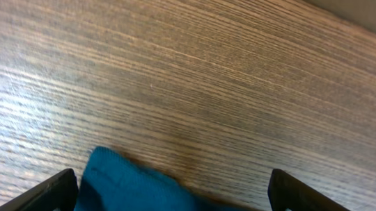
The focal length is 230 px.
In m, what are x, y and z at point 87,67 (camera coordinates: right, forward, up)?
(-0.055, 0.120, 0.021)

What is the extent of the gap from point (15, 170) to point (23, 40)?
0.068 meters

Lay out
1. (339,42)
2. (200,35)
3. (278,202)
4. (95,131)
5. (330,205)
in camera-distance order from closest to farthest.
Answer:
(330,205) < (278,202) < (95,131) < (200,35) < (339,42)

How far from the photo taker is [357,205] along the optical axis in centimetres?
14.8

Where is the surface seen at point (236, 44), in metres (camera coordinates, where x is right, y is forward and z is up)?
(0.031, 0.145, 0.039)

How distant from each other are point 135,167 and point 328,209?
3.34 inches

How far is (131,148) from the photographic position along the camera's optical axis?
120 mm

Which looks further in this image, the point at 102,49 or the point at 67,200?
the point at 102,49

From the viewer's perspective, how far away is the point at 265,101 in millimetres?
144

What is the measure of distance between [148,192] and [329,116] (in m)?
0.125

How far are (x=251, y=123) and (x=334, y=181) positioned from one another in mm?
65

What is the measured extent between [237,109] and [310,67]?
0.062m

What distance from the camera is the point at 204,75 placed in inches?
5.37

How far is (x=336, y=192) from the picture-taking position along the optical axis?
5.73 inches

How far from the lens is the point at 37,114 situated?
0.362 feet

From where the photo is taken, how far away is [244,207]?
13.0 centimetres

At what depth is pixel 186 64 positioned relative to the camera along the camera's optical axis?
5.31 inches

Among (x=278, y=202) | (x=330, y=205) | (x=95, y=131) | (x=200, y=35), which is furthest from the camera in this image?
(x=200, y=35)

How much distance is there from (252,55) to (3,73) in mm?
142

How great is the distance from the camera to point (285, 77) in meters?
0.150

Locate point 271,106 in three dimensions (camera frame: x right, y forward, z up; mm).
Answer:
(52, 144, -1)

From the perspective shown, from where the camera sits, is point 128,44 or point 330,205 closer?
point 330,205

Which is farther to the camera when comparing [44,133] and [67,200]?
[44,133]
